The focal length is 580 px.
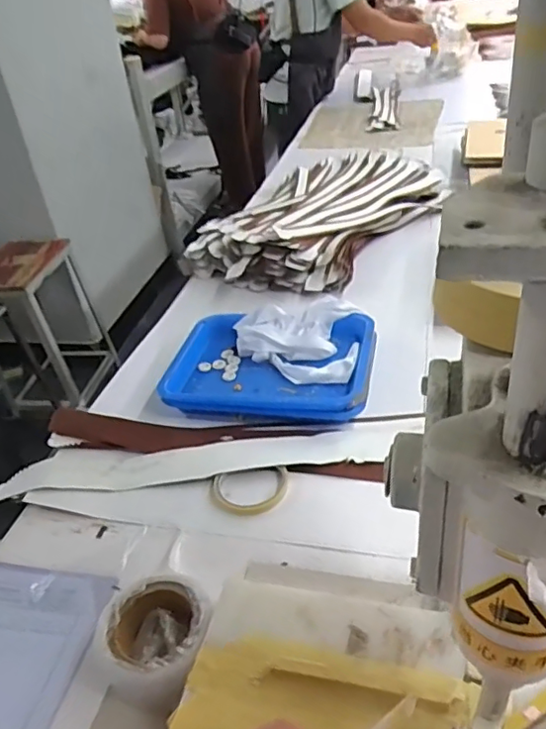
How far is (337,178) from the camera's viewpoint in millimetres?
1318

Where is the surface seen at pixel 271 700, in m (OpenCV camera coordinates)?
(-0.001, 0.244, 0.419)

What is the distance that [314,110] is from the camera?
6.512 feet

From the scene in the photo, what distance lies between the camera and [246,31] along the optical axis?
7.905 ft

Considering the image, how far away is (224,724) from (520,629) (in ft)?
0.811

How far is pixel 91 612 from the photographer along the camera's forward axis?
558 millimetres

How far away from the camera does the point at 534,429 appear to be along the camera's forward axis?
21.5cm

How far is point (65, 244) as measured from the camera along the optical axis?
173.4 centimetres

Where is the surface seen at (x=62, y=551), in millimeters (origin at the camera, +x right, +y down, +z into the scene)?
(-227, 202, 624)

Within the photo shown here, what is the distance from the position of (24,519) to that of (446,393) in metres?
0.544

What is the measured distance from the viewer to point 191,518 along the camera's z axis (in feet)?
2.103

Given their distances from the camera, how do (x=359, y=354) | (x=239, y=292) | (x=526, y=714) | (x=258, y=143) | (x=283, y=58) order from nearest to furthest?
(x=526, y=714)
(x=359, y=354)
(x=239, y=292)
(x=283, y=58)
(x=258, y=143)

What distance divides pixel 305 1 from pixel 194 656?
197.3 cm

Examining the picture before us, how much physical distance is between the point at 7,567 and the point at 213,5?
7.897 feet

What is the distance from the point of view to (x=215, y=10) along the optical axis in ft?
7.675

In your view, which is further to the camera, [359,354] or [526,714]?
[359,354]

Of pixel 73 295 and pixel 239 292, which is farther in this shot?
pixel 73 295

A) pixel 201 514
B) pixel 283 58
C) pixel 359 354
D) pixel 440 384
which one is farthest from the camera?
pixel 283 58

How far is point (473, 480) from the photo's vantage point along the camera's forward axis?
0.754 ft

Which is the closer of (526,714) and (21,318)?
(526,714)

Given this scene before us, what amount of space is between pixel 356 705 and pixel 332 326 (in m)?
0.531

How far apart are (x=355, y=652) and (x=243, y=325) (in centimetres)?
48.8

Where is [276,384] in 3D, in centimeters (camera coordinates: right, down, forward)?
(0.5, 2.7, 78.1)
